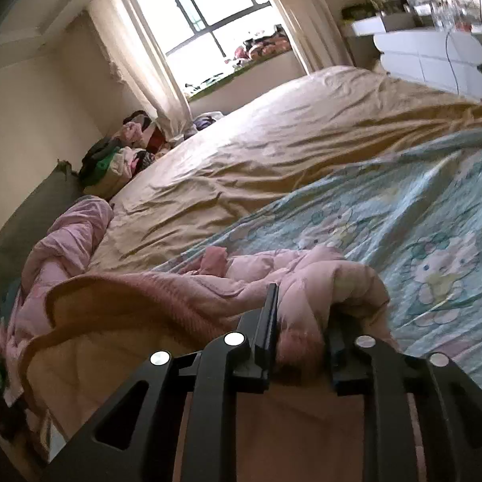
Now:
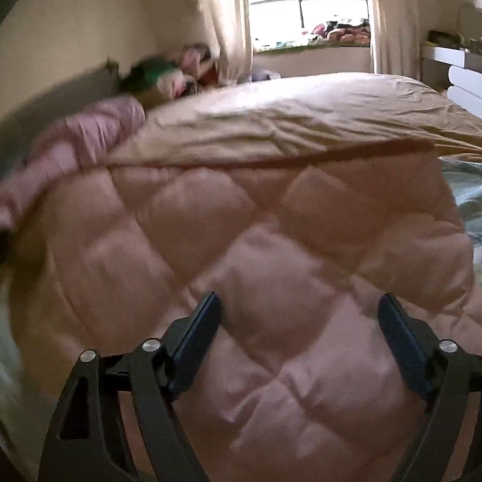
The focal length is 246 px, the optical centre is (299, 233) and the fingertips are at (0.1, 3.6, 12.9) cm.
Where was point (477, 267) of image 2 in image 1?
[434, 279]
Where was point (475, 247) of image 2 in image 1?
[430, 254]
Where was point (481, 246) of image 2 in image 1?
[436, 250]
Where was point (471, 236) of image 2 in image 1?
[422, 243]
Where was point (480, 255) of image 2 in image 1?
[437, 262]
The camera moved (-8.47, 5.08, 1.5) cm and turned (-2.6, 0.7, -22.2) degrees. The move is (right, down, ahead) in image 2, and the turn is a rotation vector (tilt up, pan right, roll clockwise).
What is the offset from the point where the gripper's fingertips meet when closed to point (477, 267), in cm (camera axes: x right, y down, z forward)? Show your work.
In image 1: (434, 279)
Lens distortion: too large to triangulate
Depth ≈ 22.1 cm
Right of the camera ≈ 20.0 cm
Down from the camera ≈ 3.8 cm
Offset = (right, down, depth) - fingertips = (20.0, 3.8, 22.1) - (0.1, 3.6, 12.9) = (19.9, 0.2, 9.2) cm
Is that point where the fingertips would close? no
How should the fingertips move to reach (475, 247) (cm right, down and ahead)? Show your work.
In image 1: (430, 254)
Lens distortion: too large to triangulate
Depth ≈ 24.2 cm
Right of the camera ≈ 21.5 cm
Down from the camera ≈ 1.7 cm
Offset = (right, down, depth) - fingertips = (21.5, 1.7, 24.2) - (0.1, 3.6, 12.9) = (21.4, -1.9, 11.3) cm
Is that point where the fingertips would close? no
